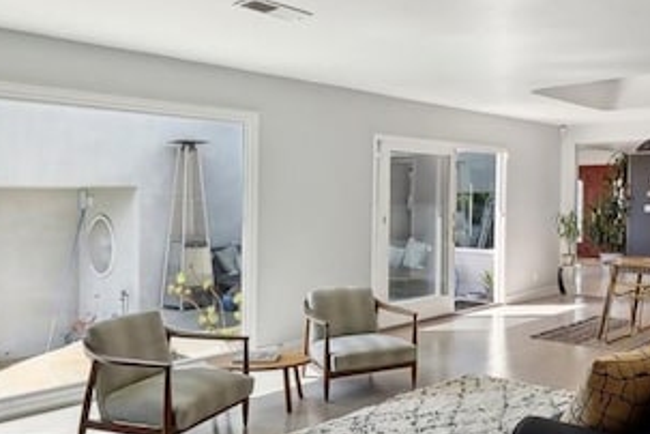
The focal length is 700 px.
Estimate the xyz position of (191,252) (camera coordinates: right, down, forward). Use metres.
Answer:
(-1.26, 0.34, 7.05)

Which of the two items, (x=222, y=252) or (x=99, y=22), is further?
(x=222, y=252)

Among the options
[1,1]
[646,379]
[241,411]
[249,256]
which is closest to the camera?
[646,379]

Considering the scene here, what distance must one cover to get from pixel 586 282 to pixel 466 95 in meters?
5.23

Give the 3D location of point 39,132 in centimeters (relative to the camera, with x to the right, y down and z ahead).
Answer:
(-236, -72, 626)

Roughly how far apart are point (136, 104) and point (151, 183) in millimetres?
1855

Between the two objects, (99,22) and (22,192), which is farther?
(22,192)

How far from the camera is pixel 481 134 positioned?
27.3ft

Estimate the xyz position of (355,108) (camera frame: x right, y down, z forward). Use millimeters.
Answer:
(315, -1050, 6747)

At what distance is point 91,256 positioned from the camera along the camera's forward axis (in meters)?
7.06

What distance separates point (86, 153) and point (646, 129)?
6.80m

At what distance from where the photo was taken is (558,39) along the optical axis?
14.4 ft

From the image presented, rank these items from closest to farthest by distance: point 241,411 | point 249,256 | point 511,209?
point 241,411
point 249,256
point 511,209

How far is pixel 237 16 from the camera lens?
4.05 m

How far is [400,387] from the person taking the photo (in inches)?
200

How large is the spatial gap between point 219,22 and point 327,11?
2.33 ft

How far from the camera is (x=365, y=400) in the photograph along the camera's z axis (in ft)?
15.7

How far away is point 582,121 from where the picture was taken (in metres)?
9.01

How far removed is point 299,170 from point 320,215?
48 centimetres

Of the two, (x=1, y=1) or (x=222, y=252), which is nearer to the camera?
(x=1, y=1)

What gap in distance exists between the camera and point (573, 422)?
7.68 ft

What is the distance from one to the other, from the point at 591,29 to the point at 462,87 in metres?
2.32

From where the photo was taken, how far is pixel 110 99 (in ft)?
16.6
